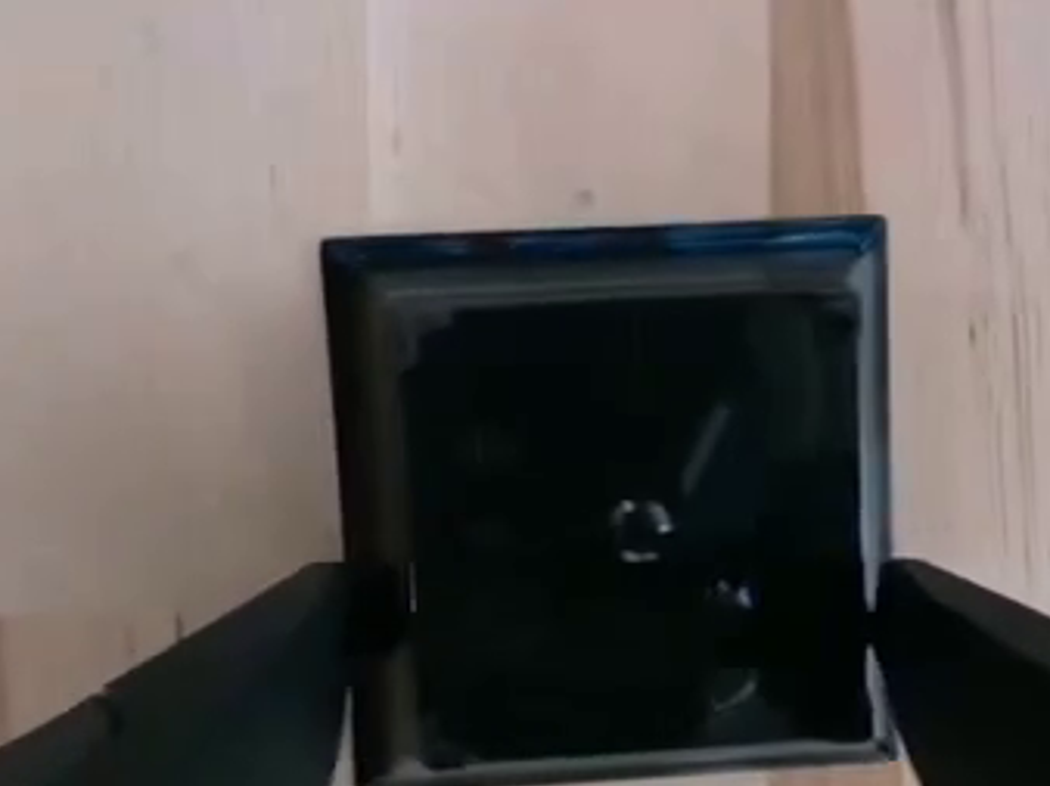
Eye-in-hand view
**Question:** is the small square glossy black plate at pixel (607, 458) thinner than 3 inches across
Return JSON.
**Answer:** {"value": true}

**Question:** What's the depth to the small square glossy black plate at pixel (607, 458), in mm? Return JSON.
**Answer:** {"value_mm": 99}

